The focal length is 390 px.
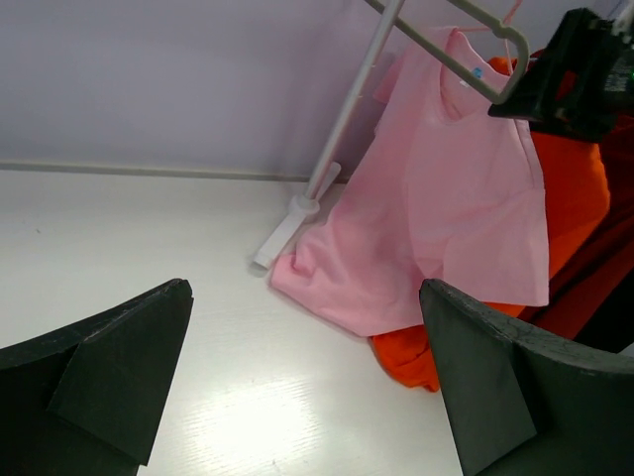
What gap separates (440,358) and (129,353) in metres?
0.10

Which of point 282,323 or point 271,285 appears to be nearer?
point 282,323

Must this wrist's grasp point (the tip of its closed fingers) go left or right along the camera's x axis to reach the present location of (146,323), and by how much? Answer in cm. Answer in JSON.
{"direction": "left", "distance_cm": 4.5}

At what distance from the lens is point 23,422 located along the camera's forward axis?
0.07 m

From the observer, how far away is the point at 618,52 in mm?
345

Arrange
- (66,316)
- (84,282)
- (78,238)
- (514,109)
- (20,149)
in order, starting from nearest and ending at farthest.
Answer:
(514,109) → (66,316) → (84,282) → (78,238) → (20,149)

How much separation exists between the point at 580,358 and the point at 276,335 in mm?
488

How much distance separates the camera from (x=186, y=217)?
2.086 feet

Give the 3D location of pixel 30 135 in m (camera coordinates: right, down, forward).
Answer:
(-0.453, -0.169, 0.599)

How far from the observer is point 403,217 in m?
0.62

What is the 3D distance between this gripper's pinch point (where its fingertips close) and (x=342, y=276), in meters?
0.45

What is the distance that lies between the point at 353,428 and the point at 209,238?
0.35 meters

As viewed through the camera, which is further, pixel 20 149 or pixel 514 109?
pixel 20 149

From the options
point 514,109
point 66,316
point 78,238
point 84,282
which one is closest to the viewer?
point 514,109

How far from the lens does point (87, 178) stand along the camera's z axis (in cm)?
62.6

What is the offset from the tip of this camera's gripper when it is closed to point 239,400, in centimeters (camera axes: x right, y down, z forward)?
(-8.9, 16.8, 30.6)

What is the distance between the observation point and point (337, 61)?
2.265ft

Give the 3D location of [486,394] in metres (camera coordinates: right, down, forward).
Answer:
(0.041, 0.037, 0.094)

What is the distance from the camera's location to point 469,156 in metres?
0.50

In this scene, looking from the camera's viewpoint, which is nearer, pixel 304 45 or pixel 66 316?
pixel 66 316

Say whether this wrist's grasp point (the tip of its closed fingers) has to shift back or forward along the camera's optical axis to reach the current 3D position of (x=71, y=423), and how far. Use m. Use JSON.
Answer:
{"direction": "back", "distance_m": 0.070}

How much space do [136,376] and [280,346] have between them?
430mm

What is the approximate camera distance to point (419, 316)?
1.898ft

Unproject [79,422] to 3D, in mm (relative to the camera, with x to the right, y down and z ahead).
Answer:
(-51, 38, 82)

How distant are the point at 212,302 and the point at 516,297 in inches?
15.14

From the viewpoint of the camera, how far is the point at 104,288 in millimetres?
502

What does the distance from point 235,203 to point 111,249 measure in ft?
0.73
